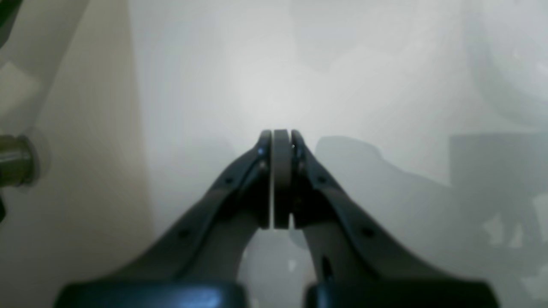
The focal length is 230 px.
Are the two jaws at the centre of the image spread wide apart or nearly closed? Nearly closed
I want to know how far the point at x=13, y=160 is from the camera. 24.7 centimetres
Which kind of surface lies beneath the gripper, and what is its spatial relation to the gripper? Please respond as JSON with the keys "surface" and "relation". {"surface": "pale, smooth surface", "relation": "under"}
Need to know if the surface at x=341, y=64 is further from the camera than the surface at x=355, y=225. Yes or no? yes
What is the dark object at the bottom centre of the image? A robotic gripper
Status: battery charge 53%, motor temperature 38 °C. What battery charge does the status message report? The reported battery charge is 53%.
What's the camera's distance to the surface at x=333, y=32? 13.4 centimetres
